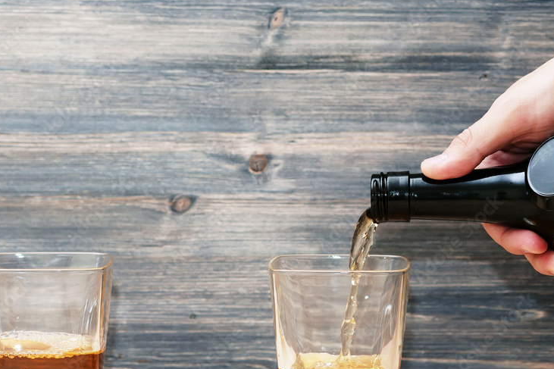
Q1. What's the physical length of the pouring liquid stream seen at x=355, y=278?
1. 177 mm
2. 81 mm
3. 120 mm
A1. 2

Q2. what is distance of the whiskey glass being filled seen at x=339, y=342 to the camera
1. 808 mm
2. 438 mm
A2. 2

